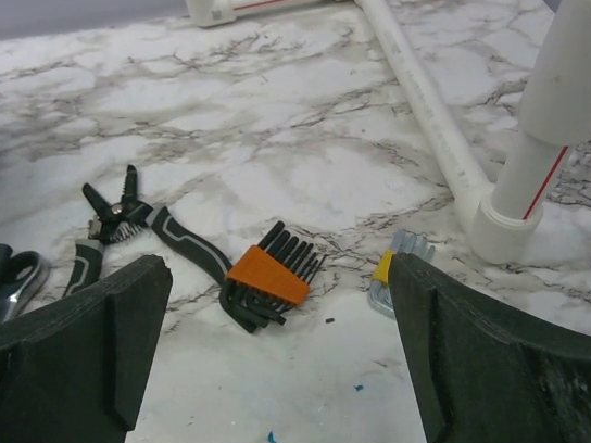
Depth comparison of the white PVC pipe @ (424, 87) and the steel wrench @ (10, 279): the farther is the white PVC pipe.
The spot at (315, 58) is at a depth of 43.2 cm.
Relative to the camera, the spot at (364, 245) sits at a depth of 29.4 cm.
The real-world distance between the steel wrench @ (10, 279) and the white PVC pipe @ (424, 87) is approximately 34.6 cm.
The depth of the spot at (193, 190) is 34.1 cm.
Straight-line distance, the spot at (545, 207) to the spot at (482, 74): 15.7 cm.
